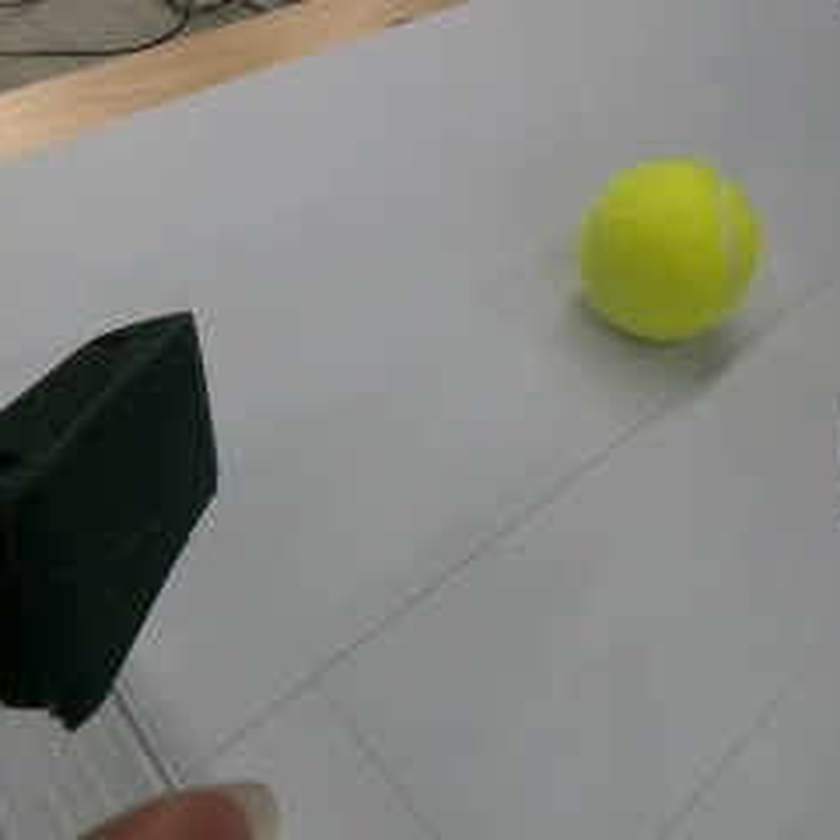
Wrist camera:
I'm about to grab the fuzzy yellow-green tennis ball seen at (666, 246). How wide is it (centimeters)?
6.2 centimeters, roughly.

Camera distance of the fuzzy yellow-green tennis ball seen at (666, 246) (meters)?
0.262 meters.

